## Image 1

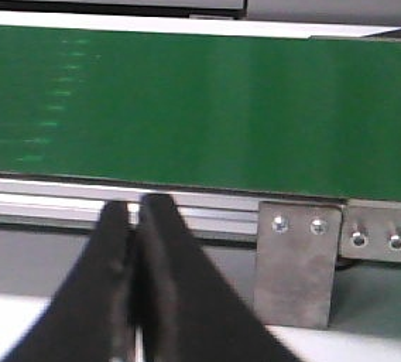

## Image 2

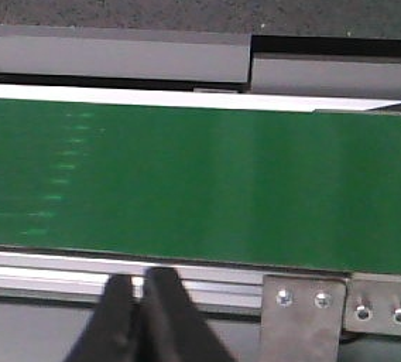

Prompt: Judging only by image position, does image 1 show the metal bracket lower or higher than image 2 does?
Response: Higher

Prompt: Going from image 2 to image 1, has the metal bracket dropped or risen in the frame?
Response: Risen

